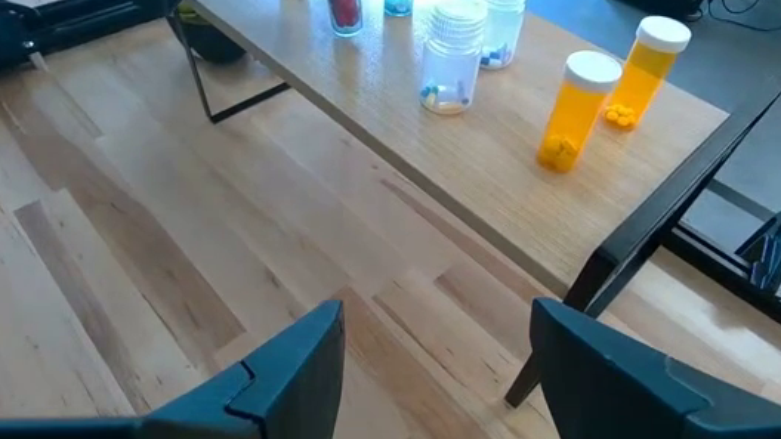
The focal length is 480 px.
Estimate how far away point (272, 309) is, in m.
0.369
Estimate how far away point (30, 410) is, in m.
0.313
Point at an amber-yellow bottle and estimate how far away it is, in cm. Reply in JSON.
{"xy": [664, 36], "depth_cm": 25.2}
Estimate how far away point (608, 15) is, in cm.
238.7
